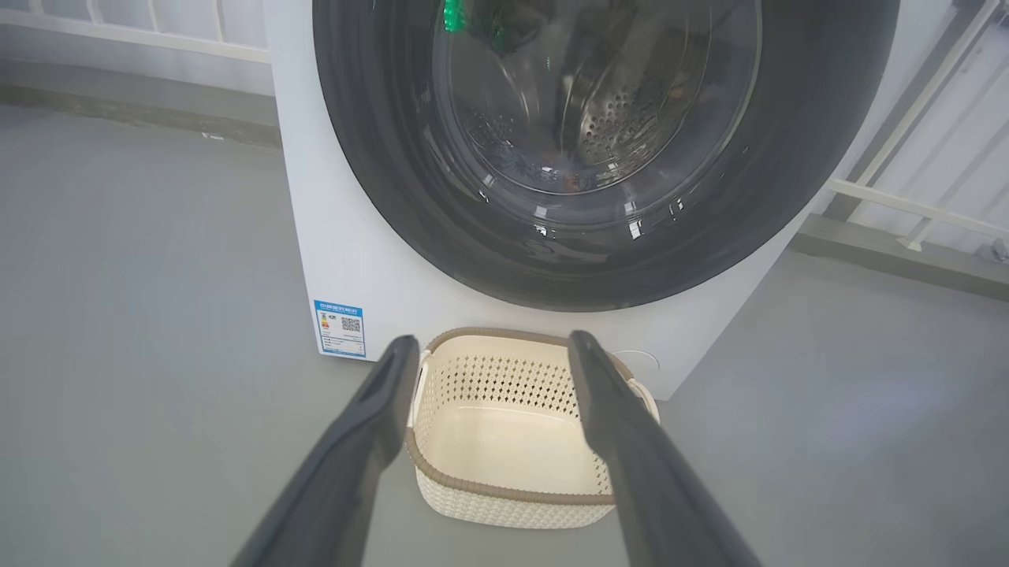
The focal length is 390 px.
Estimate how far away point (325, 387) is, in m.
0.54
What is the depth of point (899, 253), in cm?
112.9
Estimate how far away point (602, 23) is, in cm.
32.8
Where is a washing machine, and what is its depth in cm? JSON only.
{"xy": [562, 156], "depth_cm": 40.4}
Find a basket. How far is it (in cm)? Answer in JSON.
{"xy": [513, 473], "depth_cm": 50.5}
